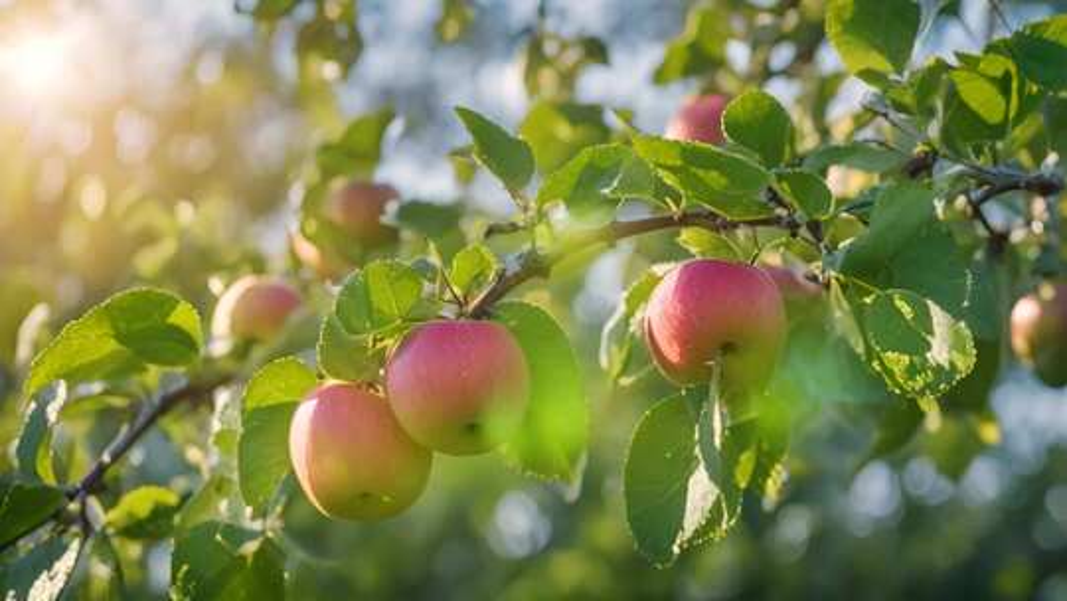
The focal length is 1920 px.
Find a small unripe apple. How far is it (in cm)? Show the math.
Location: (354, 455)
Edge pixels: (301, 404), (410, 505)
Apparent span = sqrt((410 - 301)^2 + (505 - 404)^2) = 149 px
Real span: about 6.0 cm
Depth = focal length * real span / apparent span = 1920 * 6.0 / 149 = 77.3 cm
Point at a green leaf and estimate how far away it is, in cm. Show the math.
Location: (121, 341)
Edge pixels: (30, 368), (198, 317)
Apparent span = sqrt((198 - 30)^2 + (368 - 317)^2) = 176 px
Real span: about 7.8 cm
Depth = focal length * real span / apparent span = 1920 * 7.8 / 176 = 85.1 cm
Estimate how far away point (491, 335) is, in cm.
76.6
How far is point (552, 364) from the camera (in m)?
0.787
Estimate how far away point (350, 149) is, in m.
1.082
